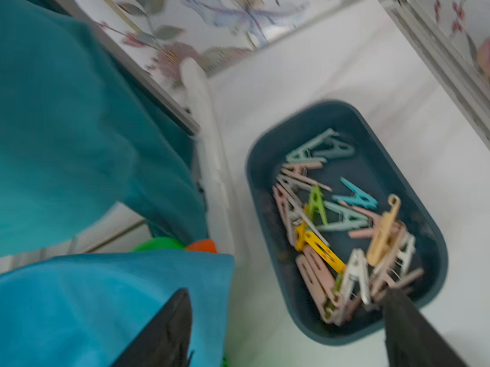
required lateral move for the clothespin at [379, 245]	Right.
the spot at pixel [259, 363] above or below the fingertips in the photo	Below.
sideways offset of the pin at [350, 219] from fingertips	3.0 inches right.
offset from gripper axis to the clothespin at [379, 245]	4.0 inches right, 6.1 inches down.
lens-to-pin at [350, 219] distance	14.4 inches.
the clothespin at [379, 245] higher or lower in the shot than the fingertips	Higher.
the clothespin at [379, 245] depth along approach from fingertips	7.2 inches.
